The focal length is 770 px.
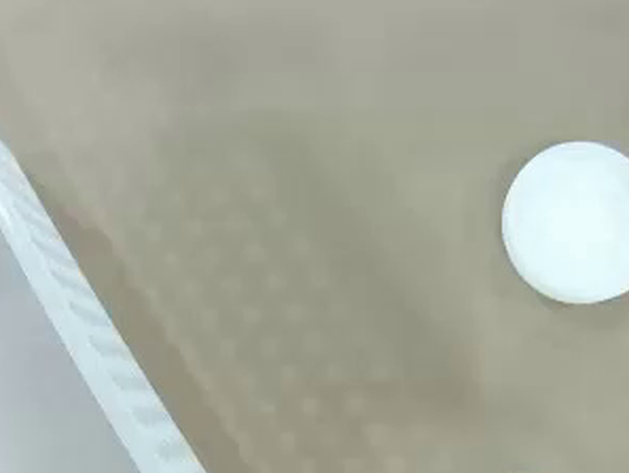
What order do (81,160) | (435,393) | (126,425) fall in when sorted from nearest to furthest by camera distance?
(126,425) < (435,393) < (81,160)

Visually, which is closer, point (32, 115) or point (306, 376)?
point (306, 376)

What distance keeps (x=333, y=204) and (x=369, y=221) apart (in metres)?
0.014

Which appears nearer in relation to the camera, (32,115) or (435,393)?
(435,393)

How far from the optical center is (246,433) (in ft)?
0.813

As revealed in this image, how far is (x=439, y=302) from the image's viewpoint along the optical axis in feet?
0.828

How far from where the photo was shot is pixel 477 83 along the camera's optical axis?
0.266 meters

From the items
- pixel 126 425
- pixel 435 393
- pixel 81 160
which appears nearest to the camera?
pixel 126 425

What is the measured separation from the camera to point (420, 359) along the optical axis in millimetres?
249

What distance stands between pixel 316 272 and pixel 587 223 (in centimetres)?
9.3

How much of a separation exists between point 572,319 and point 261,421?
110 millimetres

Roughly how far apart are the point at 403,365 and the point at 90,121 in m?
0.142

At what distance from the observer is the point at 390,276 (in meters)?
0.255

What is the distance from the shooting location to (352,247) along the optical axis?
258mm

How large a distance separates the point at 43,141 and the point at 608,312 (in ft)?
0.695

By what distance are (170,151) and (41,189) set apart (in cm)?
5.0

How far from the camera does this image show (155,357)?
0.835 feet

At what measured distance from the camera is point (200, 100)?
27.1 centimetres

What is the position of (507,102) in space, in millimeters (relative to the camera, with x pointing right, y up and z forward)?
(69, 48, 264)

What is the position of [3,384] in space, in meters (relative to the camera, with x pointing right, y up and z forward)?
(-0.111, -0.052, 0.254)

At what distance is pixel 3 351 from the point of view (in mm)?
256

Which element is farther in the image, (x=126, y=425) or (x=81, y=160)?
(x=81, y=160)

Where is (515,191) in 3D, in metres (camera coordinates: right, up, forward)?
(0.066, 0.015, 0.247)
